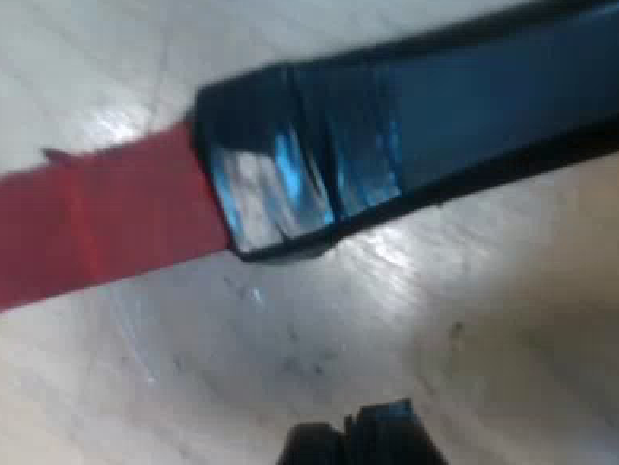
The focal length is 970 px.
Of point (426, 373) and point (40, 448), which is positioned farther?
point (40, 448)

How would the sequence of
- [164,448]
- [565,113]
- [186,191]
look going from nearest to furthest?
[565,113] → [186,191] → [164,448]

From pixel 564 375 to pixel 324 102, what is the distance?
59 mm

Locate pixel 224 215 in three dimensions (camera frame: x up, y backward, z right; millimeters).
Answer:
(2, -138, -12)

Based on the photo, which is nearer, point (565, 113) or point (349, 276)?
point (565, 113)

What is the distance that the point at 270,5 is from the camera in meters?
0.157

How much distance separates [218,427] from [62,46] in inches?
2.89

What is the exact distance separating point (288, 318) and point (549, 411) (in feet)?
0.153

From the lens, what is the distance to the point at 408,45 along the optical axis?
0.482ft

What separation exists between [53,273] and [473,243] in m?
0.066

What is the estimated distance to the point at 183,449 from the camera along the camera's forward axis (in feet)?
0.592

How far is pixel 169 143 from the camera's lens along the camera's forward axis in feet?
0.461

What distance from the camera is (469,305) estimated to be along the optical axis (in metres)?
0.154

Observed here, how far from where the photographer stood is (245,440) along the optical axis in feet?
0.574

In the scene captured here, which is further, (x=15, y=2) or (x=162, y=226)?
(x=15, y=2)

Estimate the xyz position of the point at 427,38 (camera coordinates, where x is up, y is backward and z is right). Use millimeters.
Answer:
(29, -148, 18)

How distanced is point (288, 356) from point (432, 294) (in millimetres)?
29

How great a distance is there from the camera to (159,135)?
142 mm

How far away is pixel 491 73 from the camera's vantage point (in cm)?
12.2

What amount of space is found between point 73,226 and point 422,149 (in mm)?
57

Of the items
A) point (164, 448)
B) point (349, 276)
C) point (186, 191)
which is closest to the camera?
point (186, 191)

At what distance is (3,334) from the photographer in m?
0.192

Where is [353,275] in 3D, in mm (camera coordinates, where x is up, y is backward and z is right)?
(-7, -161, 7)
